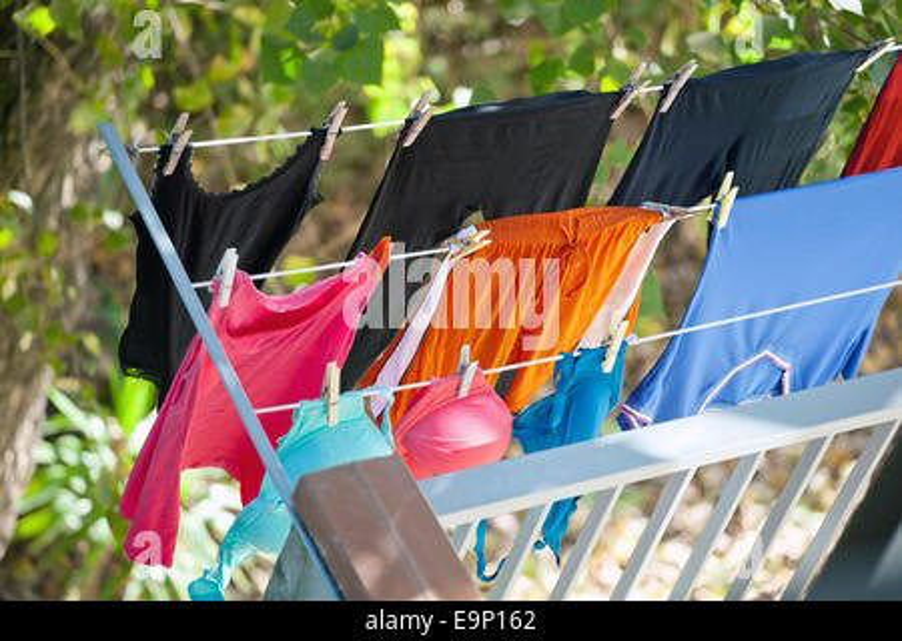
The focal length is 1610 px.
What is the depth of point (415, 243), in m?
1.984
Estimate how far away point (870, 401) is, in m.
1.486
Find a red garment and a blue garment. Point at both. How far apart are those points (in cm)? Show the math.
Red garment: pixel (265, 375), depth ≈ 187.9 cm
Blue garment: pixel (566, 429), depth ≈ 198.7 cm
Offset across the image ≈ 36.4 cm
Depth offset = 198.7 − 187.9 = 10.8 cm
Distance = √(offset across the image² + depth offset²) = √(36.4² + 10.8²) = 38.0 cm
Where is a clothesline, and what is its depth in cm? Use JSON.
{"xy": [443, 251], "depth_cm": 194.2}
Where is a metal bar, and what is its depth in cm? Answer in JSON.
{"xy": [211, 339], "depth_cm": 160.2}
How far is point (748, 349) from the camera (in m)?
2.092
